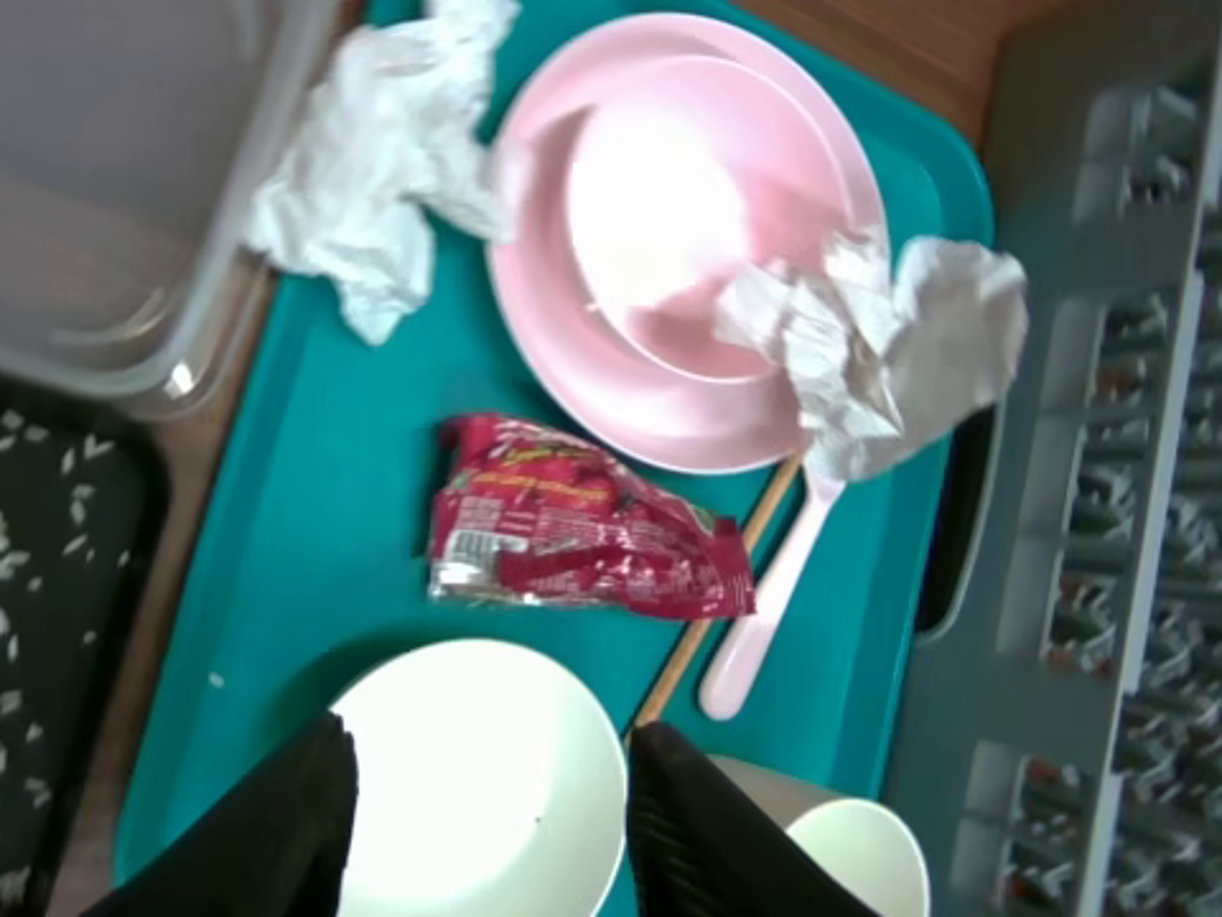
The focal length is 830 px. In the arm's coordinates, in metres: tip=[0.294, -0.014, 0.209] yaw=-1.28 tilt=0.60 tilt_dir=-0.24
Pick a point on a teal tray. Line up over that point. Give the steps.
Teal tray: pixel (301, 607)
Where the gripper would land: (297, 580)
Error right in the image ≈ 0.002 m
Error up in the image ≈ -0.010 m
Image right, in the arm's axes = (cos(yaw), sin(yaw)) = (cos(-1.28), sin(-1.28)) = (0.287, -0.958)
Image up, in the arm's axes = (-sin(yaw), cos(yaw)) = (0.958, 0.287)
Move = error right × image right + error up × image up = 0.002 × (0.287, -0.958) + (-0.010) × (0.958, 0.287) = (-0.009, -0.005) m
Goal = tip + move = (0.294, -0.014) + (-0.009, -0.005) = (0.285, -0.019) m
Length of the move = √((-0.009)² + (-0.005)²) = 0.010 m
Lined up already (within 0.02 m)? 0.010 < 0.02, so yes
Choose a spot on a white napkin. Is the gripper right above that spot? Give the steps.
White napkin: pixel (385, 156)
Where the gripper would land: (297, 580)
Error right in the image ≈ 0.023 m
Error up in the image ≈ 0.144 m
Image right, in the arm's axes = (cos(yaw), sin(yaw)) = (cos(-1.28), sin(-1.28)) = (0.287, -0.958)
Image up, in the arm's axes = (-sin(yaw), cos(yaw)) = (0.958, 0.287)
Move = error right × image right + error up × image up = 0.023 × (0.287, -0.958) + 0.144 × (0.958, 0.287) = (0.145, 0.019) m
Goal = tip + move = (0.294, -0.014) + (0.145, 0.019) = (0.439, 0.005) m
Length of the move = √(0.145² + 0.019²) = 0.146 m
Lined up (within 0.02 m)? 0.146 ≥ 0.02, so no
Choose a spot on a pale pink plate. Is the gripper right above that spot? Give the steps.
Pale pink plate: pixel (703, 429)
Where the gripper would land: (297, 580)
Error right in the image ≈ 0.164 m
Error up in the image ≈ 0.059 m
Image right, in the arm's axes = (cos(yaw), sin(yaw)) = (cos(-1.28), sin(-1.28)) = (0.287, -0.958)
Image up, in the arm's axes = (-sin(yaw), cos(yaw)) = (0.958, 0.287)
Move = error right × image right + error up × image up = 0.164 × (0.287, -0.958) + 0.059 × (0.958, 0.287) = (0.104, -0.140) m
Goal = tip + move = (0.294, -0.014) + (0.104, -0.140) = (0.398, -0.154) m
Length of the move = √(0.104² + (-0.140)²) = 0.174 m
Lined up (within 0.02 m)? 0.174 ≥ 0.02, so no
